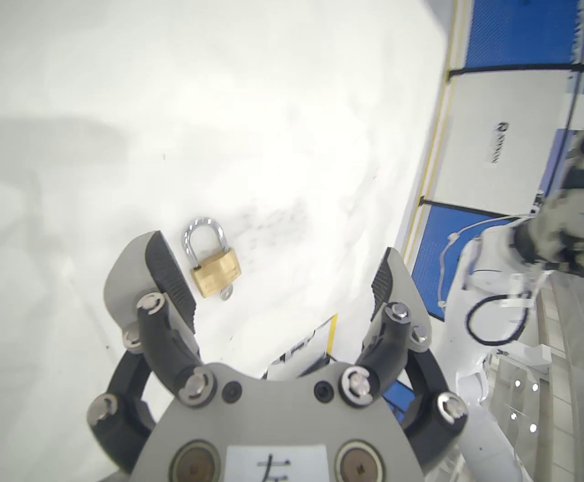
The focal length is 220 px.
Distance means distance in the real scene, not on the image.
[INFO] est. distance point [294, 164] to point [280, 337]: 27.3 cm.
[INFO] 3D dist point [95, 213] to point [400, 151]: 49.6 cm.
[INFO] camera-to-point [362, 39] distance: 25.4 cm.
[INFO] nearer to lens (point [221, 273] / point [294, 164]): Point [221, 273].
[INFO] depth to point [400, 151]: 43.6 cm.
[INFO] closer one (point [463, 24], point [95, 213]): Point [95, 213].
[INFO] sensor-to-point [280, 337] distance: 36.3 cm.
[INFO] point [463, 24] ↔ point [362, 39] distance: 325.5 cm.
